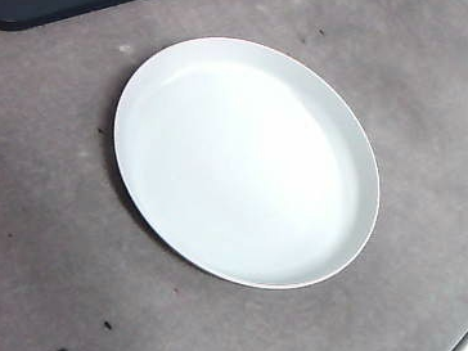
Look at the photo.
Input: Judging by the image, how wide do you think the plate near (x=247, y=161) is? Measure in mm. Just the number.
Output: 188
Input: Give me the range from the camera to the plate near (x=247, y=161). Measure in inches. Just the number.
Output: 15.7
